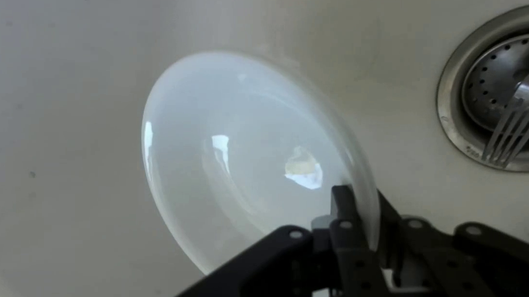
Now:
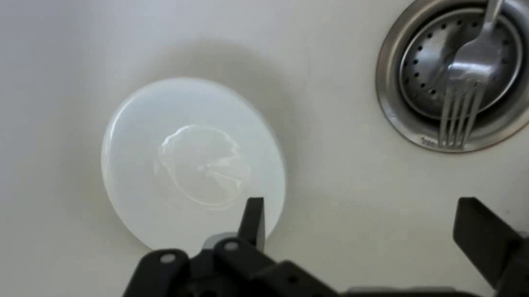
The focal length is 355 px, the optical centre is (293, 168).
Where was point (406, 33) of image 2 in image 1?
[484, 43]
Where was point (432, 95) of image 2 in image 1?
[491, 104]
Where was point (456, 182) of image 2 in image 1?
[488, 198]
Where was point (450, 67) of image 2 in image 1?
[518, 85]
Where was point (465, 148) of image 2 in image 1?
[508, 167]
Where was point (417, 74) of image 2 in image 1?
[483, 81]
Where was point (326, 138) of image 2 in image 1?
[375, 126]
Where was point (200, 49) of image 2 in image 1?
[274, 14]
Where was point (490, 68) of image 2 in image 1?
out of view
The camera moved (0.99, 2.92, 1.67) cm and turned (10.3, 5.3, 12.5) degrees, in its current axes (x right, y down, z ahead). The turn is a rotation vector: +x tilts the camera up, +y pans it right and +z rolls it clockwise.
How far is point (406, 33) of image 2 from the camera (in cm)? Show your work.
Match in image 1: (484, 43)
Lens distortion: small
With the camera's turn undone = (484, 43) rotated by (-10.3, -5.3, -12.5) degrees = (414, 83)
Parallax in y = 83 − 33 = 50 px
Pixels from centre = 83 − 168 = -85 px
Depth = (focal length × move down − pixels from centre × move ahead) / parallax = (355 × 2.92 − (-85) × 1.67) / 50 = (1036.6 − (-141.95)) / 50 = 1178.55 / 50 = 23.6 cm
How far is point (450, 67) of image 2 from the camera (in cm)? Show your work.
Match in image 1: (518, 85)
Lens distortion: small
With the camera's turn undone = (518, 85) rotated by (-10.3, -5.3, -12.5) degrees = (453, 113)
Parallax in y = 113 − 67 = 46 px
Pixels from centre = 113 − 168 = -55 px
Depth = (focal length × move down − pixels from centre × move ahead) / parallax = (355 × 2.92 − (-55) × 1.67) / 46 = (1036.6 − (-91.85)) / 46 = 1128.45 / 46 = 24.5 cm
